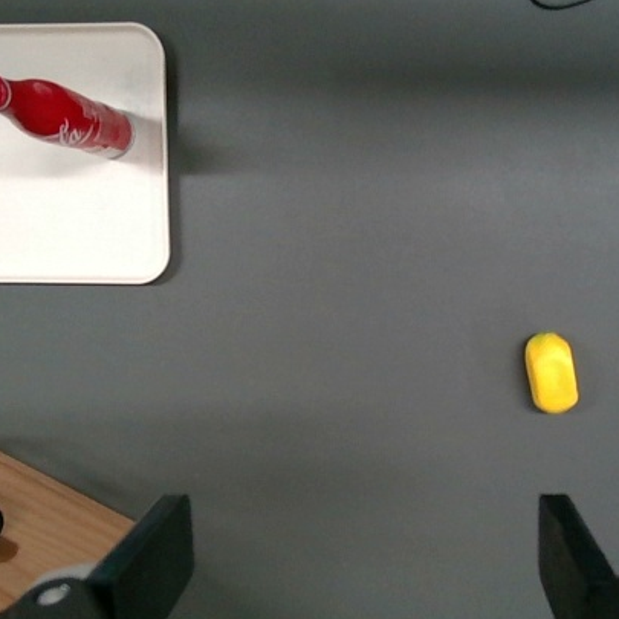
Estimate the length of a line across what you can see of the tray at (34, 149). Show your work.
Real size ~ 27.0 cm
Edges: (34, 25), (34, 281)
Size in pixels = 281 - 25 = 256 px
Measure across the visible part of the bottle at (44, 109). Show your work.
Real size ~ 5.0 cm
Edges: (34, 137), (55, 84)
Size in pixels = sqrt((55 - 34)**2 + (137 - 84)**2) = 57 px
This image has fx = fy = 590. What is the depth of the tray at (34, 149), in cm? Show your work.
Depth = focal length * real size / size in pixels = 590 * 27.0 / 256 = 62.2 cm
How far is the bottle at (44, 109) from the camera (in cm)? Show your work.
Depth = focal length * real size / size in pixels = 590 * 5.0 / 57 = 51.8 cm
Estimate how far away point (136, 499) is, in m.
0.655
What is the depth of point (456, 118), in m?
0.599
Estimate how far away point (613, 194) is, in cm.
60.0
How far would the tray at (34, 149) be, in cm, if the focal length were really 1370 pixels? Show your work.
Depth = focal length * real size / size in pixels = 1370 * 27.0 / 256 = 144.5 cm
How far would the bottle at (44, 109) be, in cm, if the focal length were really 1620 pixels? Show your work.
Depth = focal length * real size / size in pixels = 1620 * 5.0 / 57 = 142.1 cm
